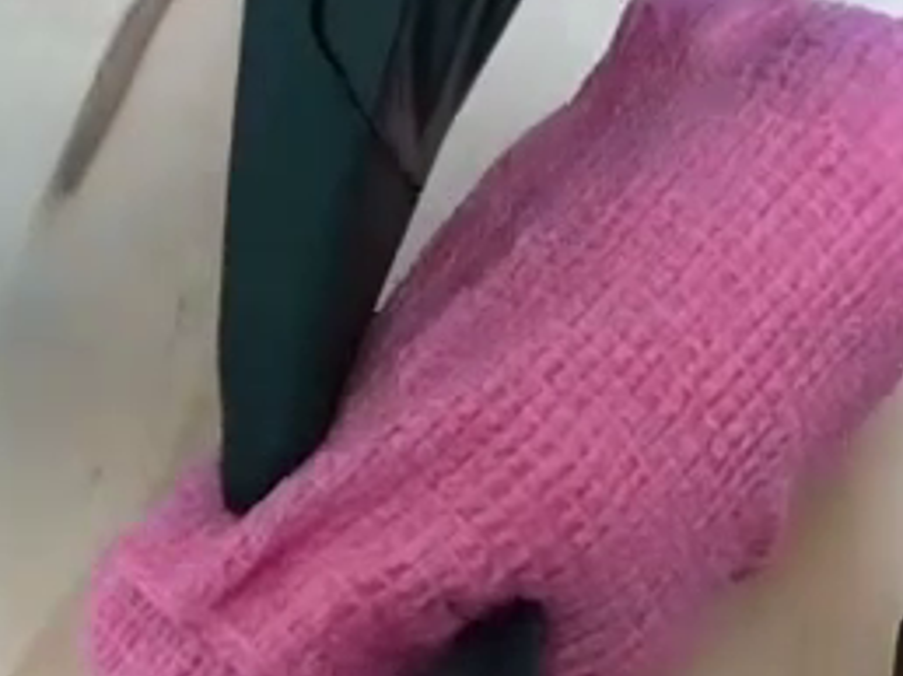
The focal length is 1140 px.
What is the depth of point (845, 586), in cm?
13.9
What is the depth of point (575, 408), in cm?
10.0
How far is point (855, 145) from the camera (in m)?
0.113
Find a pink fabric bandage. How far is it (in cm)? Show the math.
Location: (680, 292)
Edges: (415, 270), (738, 576)
Span in pixels = √((738 - 415)² + (576 - 270)²) = 445 px
Physical span ≈ 4.5 cm
Distance = focal length · physical span / span in pixels = 1140 · 4.5 / 445 = 11.5 cm
